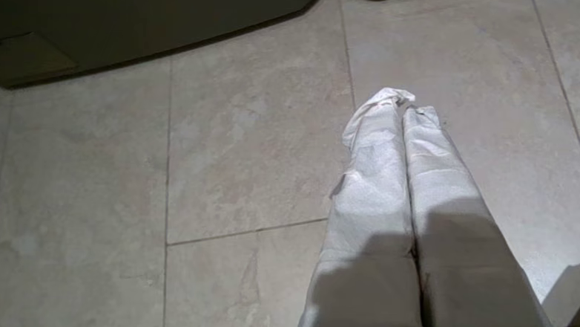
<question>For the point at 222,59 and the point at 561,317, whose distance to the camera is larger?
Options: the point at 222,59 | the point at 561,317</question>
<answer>the point at 222,59</answer>
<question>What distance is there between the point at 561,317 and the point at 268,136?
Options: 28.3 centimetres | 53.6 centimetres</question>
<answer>53.6 centimetres</answer>
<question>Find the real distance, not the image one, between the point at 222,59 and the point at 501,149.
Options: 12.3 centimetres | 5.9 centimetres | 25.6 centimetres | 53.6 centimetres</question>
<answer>53.6 centimetres</answer>
